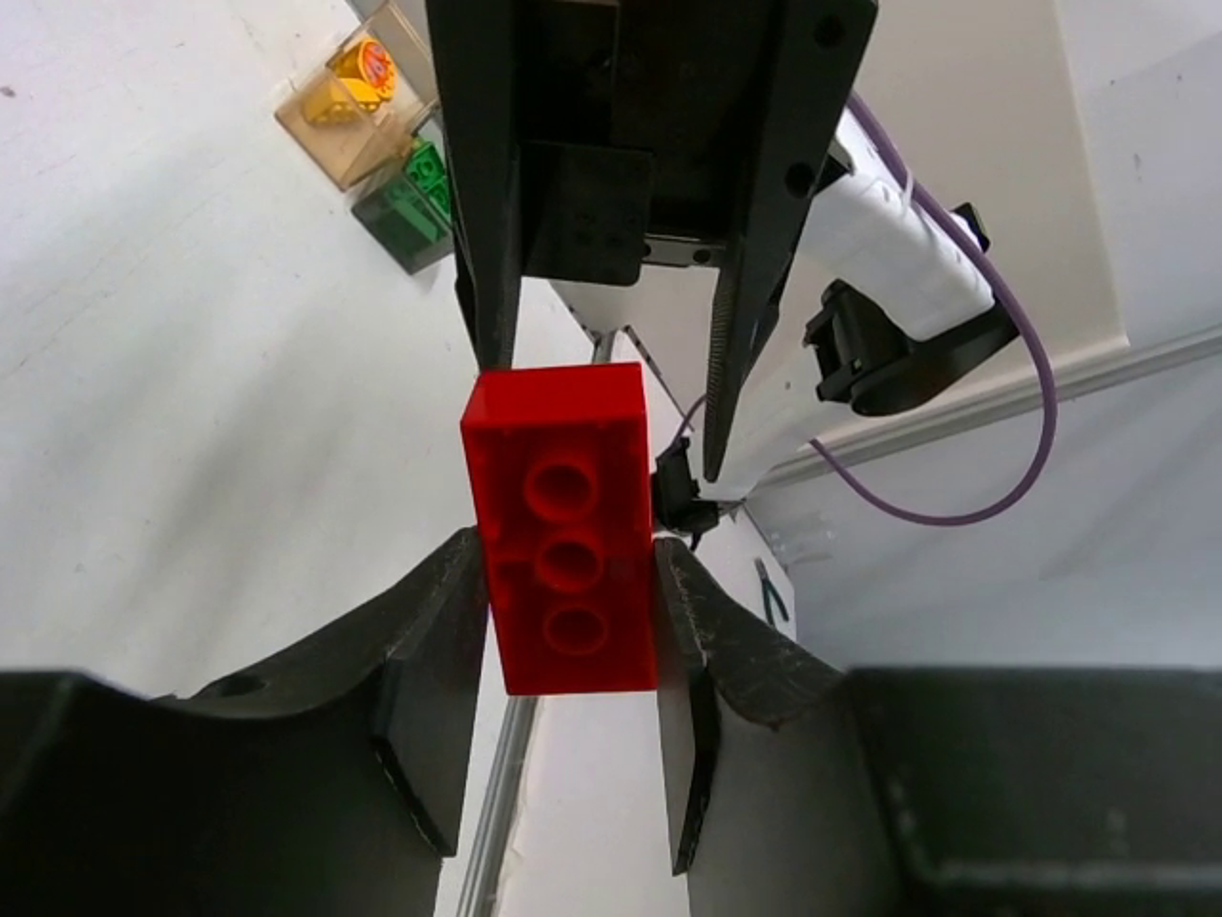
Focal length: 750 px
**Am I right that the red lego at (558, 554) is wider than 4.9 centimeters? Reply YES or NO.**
NO.

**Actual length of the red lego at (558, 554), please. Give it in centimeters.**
Around 6.6 centimeters, longest side.

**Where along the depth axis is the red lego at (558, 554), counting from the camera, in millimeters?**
It's 141 millimeters away.

